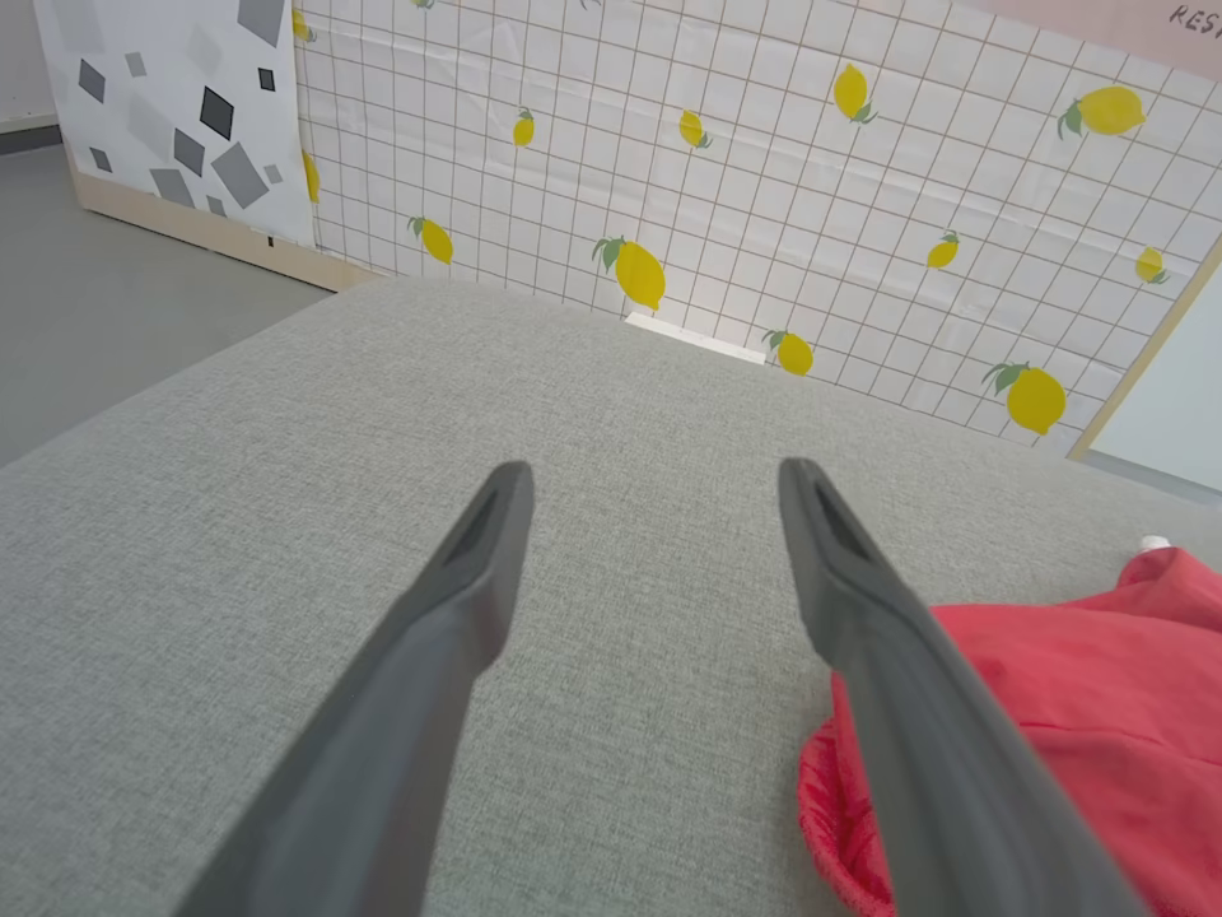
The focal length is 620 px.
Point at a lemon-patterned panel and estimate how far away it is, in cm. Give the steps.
Location: (835, 191)
Edge pixels: (314, 40), (1191, 278)
Size in the image = sqrt((1191 - 314)^2 + (278 - 40)^2) = 909 px
Physical size ≈ 120.1 cm
Depth = focal length * physical size / size in the image = 620 * 120.1 / 909 = 81.9 cm
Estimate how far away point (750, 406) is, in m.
0.367
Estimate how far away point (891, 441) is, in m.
0.366
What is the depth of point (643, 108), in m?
0.805
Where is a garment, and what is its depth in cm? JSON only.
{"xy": [1155, 715], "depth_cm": 16.1}
